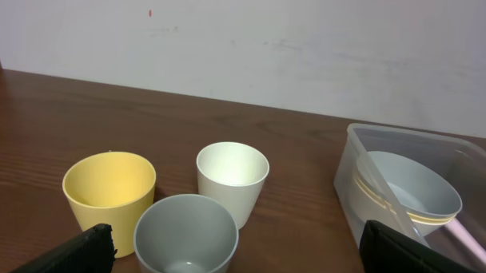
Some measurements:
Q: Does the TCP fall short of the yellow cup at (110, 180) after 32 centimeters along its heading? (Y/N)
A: N.
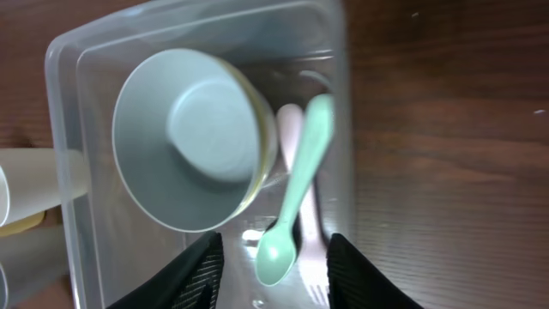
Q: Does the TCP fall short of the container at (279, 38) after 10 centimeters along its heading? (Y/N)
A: Y.
